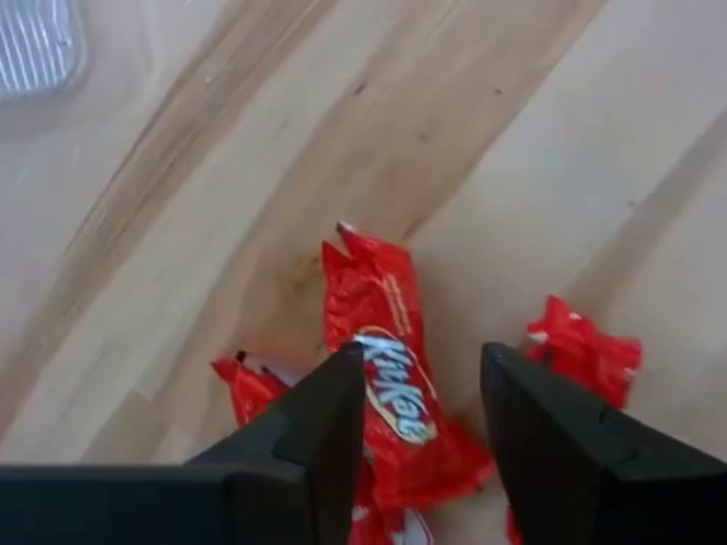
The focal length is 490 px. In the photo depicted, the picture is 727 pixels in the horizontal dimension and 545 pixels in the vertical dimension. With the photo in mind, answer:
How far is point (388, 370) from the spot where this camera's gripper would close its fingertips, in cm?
2.4

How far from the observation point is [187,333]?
0.160 m

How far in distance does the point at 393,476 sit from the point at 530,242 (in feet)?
0.253

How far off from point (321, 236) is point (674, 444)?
108 mm

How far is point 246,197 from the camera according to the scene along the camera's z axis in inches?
5.95

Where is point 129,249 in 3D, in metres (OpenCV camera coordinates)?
(-0.074, -0.007, 0.158)

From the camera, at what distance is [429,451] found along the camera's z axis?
0.444 ft

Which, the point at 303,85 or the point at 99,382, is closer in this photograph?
the point at 303,85

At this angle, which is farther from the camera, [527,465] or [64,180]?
[64,180]

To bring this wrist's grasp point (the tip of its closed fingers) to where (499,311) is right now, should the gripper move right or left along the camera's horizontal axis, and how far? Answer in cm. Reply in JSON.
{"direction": "right", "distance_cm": 2.7}

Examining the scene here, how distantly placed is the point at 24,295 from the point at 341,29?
134mm

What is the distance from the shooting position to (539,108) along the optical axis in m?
0.136

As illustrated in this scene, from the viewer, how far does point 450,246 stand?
145 mm

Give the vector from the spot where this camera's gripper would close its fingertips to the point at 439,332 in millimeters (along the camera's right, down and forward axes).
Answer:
(9, -2, 40)

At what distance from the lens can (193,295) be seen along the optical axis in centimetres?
15.8

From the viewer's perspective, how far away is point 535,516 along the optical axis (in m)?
0.077

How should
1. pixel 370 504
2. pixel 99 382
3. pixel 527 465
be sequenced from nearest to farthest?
pixel 527 465
pixel 370 504
pixel 99 382

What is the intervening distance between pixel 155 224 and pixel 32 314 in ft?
0.180

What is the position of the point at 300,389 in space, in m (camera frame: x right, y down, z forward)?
(-0.010, 0.019, 0.080)

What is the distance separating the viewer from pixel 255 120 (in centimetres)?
14.7

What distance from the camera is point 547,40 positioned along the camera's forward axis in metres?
0.133

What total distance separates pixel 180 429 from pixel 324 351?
0.057 metres

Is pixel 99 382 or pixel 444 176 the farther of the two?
pixel 99 382

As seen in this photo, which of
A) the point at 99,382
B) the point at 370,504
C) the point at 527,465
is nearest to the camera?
the point at 527,465

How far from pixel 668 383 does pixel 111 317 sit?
17.5 cm

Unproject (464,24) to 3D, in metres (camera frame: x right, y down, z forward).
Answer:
(0.028, -0.069, 0.136)

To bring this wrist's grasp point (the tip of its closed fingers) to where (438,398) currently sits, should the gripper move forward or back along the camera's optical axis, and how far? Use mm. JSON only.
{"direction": "forward", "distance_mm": 42}
